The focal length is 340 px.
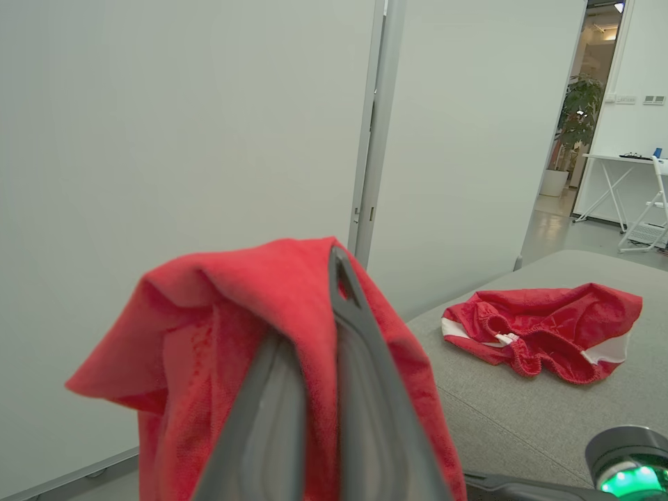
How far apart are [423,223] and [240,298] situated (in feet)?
3.168

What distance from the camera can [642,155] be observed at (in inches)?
136.16

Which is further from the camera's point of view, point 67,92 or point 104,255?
point 104,255

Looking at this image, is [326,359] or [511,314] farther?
[511,314]

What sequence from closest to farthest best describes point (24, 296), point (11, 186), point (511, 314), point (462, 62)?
point (11, 186), point (24, 296), point (511, 314), point (462, 62)

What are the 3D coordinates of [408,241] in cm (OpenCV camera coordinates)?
(21.1, -2.8, 97.1)

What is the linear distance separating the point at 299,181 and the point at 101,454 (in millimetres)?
614

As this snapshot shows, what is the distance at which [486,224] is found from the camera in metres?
1.246

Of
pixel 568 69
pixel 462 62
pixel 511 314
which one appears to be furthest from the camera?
pixel 568 69

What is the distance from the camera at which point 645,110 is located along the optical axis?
3.373 meters

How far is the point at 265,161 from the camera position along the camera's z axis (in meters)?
0.603

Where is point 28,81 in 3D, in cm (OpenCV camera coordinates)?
(-35.6, -19.8, 35.7)

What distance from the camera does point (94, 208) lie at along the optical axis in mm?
449

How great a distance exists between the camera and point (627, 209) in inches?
142.82

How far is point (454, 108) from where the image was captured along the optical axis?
0.912 metres

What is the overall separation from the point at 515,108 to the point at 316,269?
1.288 metres

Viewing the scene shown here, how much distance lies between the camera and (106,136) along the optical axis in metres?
0.429

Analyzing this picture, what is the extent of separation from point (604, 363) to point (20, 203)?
0.810 m

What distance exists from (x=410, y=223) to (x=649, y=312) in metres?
0.538

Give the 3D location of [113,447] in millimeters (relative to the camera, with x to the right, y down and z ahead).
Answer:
(-391, 352, 581)

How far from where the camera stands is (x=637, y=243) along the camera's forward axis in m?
3.311

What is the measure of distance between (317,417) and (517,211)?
1517 millimetres

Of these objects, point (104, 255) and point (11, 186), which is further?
point (104, 255)
